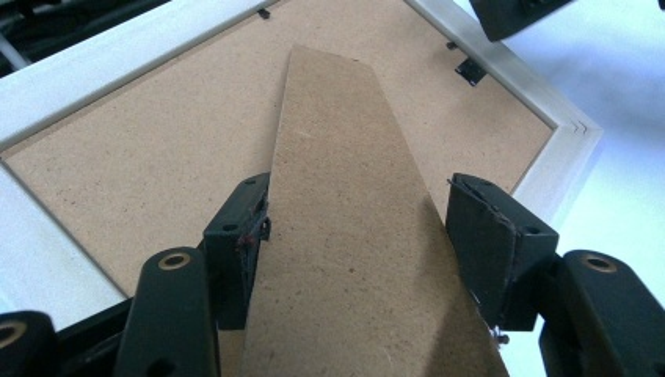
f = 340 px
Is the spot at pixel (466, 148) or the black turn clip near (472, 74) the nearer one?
It's the spot at pixel (466, 148).
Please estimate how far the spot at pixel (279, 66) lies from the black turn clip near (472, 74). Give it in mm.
The distance is about 131 millimetres.
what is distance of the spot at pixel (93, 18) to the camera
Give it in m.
It's 1.415 metres away.
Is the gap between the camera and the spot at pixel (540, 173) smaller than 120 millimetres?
Nope.
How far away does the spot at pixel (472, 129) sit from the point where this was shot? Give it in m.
Its depth is about 0.206 metres.
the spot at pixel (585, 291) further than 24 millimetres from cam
Yep.
